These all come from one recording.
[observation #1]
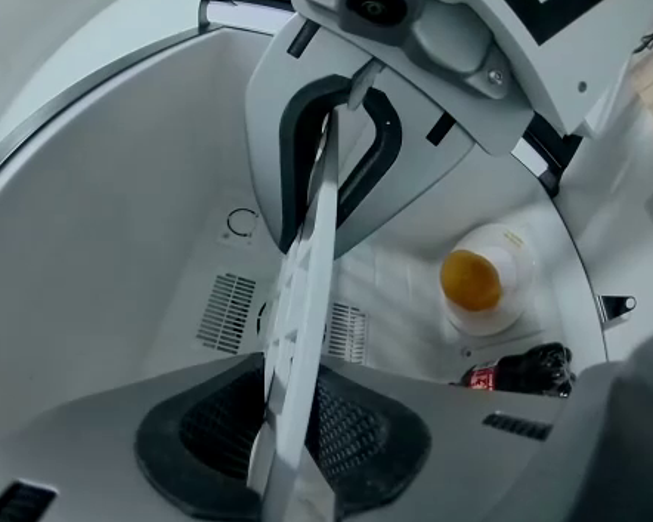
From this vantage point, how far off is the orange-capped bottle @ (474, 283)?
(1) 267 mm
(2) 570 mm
(1)

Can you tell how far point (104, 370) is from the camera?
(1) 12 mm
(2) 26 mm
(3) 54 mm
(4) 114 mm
(4)

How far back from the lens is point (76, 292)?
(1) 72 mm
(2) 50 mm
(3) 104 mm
(1)

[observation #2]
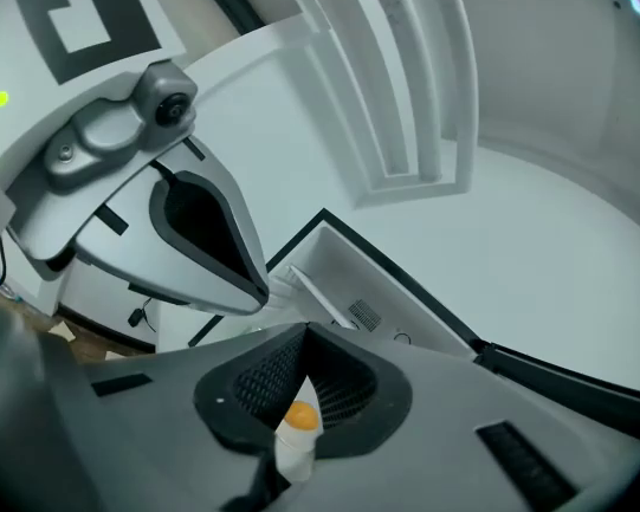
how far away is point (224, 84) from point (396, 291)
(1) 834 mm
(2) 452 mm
(1)

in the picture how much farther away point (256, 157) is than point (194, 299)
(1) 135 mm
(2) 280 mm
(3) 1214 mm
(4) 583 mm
(4)

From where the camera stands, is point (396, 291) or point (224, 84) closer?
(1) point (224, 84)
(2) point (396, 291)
(2)

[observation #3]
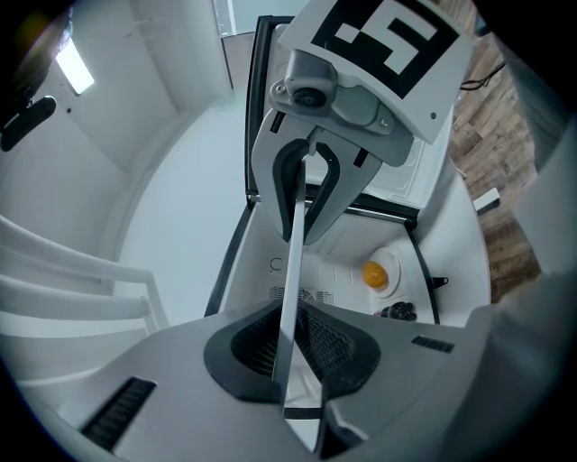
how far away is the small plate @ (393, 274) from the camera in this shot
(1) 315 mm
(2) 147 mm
(1)

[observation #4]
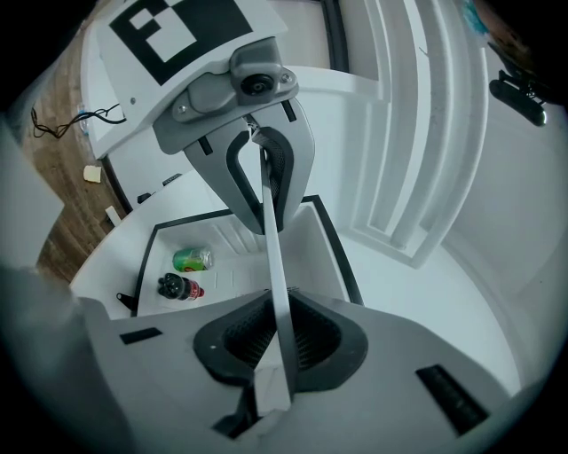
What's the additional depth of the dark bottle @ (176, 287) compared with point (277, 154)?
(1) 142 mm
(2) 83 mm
(1)

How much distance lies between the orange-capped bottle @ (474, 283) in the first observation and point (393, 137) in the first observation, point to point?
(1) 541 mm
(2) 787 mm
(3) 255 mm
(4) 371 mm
(3)

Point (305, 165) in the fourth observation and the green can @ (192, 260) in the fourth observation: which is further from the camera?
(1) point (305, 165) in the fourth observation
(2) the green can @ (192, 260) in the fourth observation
(2)

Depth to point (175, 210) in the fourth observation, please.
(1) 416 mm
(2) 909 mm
(1)

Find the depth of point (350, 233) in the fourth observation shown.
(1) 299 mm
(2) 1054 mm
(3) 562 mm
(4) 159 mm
(2)

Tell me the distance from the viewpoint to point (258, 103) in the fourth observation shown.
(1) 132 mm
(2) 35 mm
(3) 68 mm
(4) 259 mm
(3)

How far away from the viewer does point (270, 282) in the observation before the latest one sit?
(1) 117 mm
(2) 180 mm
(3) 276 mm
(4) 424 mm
(4)

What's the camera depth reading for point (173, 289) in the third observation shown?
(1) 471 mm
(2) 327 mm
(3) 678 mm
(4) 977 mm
(3)

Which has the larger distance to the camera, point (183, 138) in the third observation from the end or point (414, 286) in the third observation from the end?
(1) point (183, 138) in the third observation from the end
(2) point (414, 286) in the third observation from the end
(2)

